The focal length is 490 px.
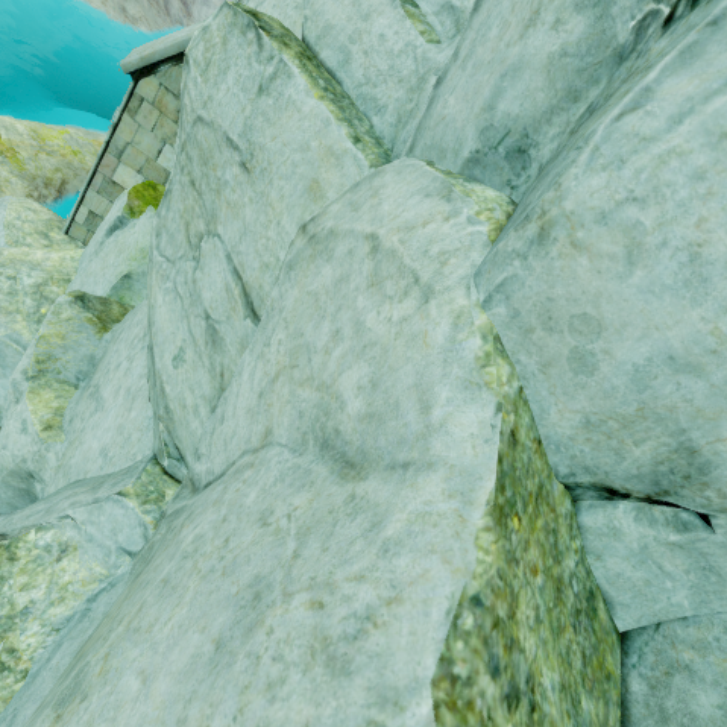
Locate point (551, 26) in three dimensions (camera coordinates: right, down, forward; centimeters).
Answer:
(40, -70, 110)

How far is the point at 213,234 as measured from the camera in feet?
9.01

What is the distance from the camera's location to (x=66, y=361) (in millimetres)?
5600

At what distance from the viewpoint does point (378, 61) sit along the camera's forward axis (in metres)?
2.22

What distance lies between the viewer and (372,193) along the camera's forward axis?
4.75 feet

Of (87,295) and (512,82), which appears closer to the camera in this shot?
(512,82)

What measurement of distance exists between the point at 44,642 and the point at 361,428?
9.41ft

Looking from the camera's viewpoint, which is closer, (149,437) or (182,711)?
(182,711)

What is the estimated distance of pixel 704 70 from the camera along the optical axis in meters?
0.78

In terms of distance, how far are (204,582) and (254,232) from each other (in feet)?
5.69

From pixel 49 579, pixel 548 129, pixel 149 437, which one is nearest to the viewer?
pixel 548 129

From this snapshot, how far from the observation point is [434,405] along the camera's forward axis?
959 millimetres

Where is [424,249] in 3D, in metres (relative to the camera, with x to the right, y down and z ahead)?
(0.14, -0.26, 1.16)

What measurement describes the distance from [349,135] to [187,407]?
1.86 metres

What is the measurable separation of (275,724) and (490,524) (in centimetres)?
46

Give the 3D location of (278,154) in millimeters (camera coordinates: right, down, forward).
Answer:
(-372, -905, 2239)

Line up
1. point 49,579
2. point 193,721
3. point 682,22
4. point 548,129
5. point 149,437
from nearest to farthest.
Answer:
point 193,721 < point 682,22 < point 548,129 < point 49,579 < point 149,437

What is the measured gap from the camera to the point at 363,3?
7.58 feet

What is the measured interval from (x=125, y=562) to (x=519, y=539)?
9.51ft

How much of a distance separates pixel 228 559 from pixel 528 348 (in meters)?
0.84

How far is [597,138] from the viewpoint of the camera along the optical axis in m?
0.88

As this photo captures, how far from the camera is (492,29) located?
126cm
